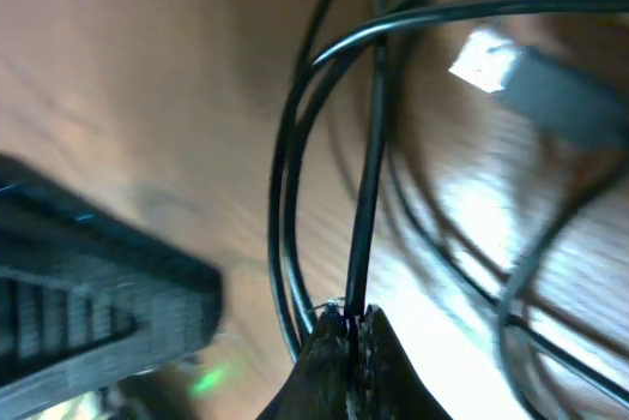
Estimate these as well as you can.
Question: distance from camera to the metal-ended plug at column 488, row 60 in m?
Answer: 0.125

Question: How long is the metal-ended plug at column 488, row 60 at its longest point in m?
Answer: 0.053

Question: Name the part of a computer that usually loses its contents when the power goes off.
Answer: RAM

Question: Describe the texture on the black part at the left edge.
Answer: Ridged, with parallel grooves

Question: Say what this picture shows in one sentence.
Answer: It is a close-up, partly blurred view of dark cables on a brownish surface beside black gripper parts.

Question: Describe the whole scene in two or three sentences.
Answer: Dark cables loop and cross over a brownish surface with bright glare on it. A ridged black gripper finger comes in from the left, and another dark shape sits at the bottom centre where a cable passes. A dark connector with a shiny end lies blurred at the upper right.

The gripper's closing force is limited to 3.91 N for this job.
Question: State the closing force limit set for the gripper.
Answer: The closing force limit is 3.91 N.

